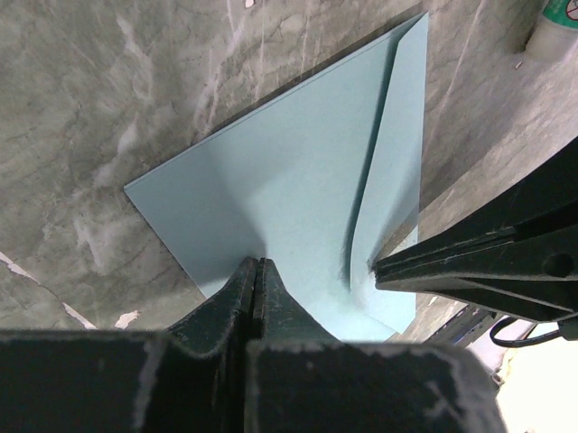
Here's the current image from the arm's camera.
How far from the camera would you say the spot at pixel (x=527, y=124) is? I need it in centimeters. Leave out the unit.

22.8

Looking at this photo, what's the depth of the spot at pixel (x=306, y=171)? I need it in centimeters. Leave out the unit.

14.0

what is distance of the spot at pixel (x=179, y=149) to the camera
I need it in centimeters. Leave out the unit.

10.7

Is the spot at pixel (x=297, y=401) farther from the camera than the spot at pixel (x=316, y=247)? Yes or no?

no

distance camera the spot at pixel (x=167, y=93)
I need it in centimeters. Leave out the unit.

9.6

